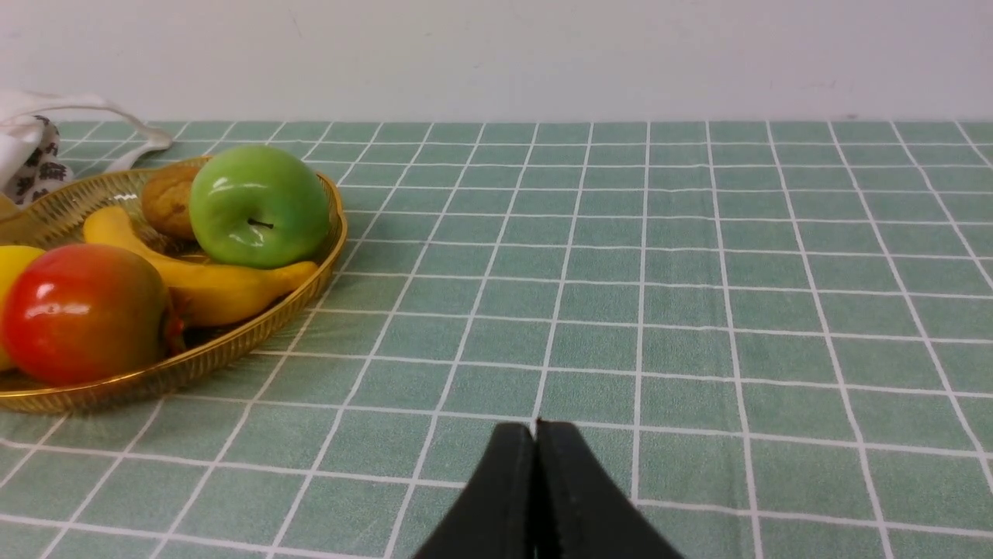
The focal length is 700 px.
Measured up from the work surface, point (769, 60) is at 2 inches.
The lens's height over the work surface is 10 inches.
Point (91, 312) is 2 inches above the work surface.
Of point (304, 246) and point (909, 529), point (909, 529) is lower.
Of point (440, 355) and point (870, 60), point (870, 60) is higher.
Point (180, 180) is 2 inches above the work surface.
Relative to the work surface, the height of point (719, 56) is 2 inches.
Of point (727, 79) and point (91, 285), point (91, 285) is higher.
